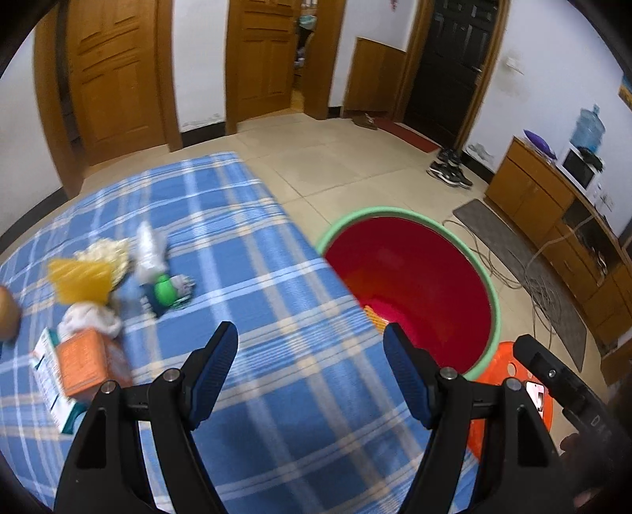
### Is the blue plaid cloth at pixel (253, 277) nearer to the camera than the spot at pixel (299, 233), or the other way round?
the blue plaid cloth at pixel (253, 277)

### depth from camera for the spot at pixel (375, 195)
1298 millimeters

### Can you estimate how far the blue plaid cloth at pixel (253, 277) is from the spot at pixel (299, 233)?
71 millimeters

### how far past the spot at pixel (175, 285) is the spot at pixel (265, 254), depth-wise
55 millimeters

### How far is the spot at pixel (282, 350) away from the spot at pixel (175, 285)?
103 millimeters

